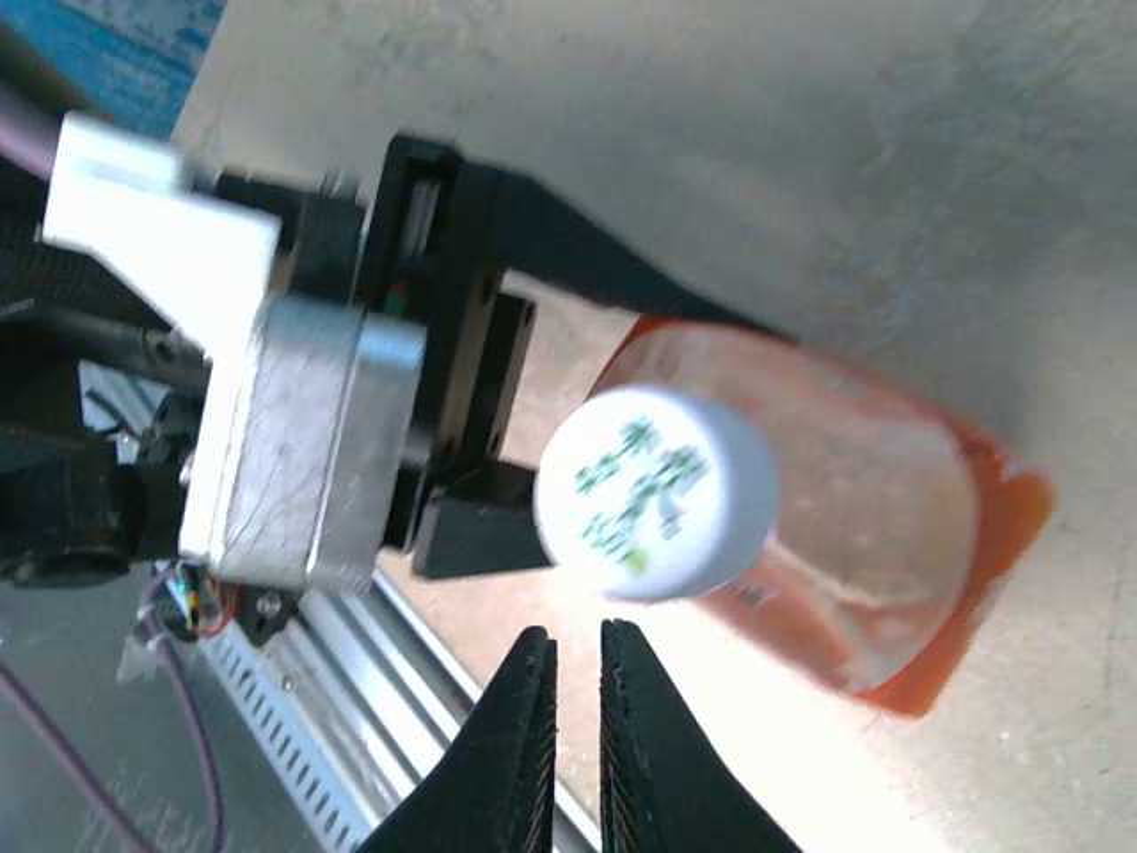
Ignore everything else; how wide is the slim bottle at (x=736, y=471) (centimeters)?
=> 5.9 cm
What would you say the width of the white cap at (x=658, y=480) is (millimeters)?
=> 32 mm
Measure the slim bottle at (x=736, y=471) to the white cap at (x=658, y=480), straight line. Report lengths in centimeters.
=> 1.0 cm
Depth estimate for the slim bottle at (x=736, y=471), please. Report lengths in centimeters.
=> 8.7 cm
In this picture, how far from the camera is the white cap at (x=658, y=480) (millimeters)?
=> 90 mm
